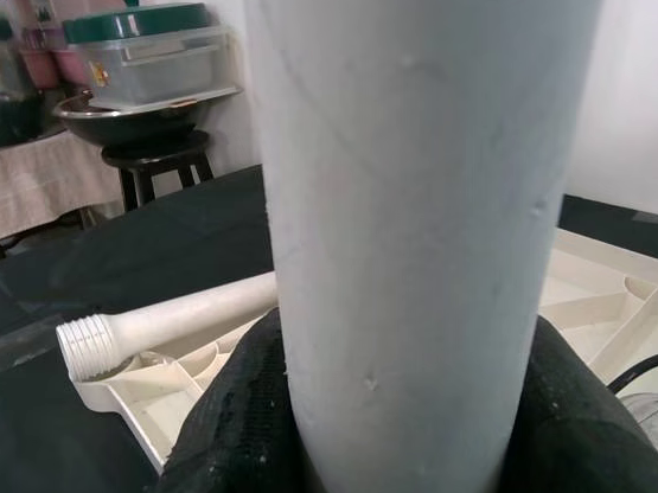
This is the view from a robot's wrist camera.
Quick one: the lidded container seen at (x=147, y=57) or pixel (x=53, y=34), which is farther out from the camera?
pixel (x=53, y=34)

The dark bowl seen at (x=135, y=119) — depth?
approx. 939 mm

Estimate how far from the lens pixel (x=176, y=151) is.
approx. 1016 mm

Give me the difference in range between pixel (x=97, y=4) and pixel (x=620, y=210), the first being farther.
approx. 424 mm

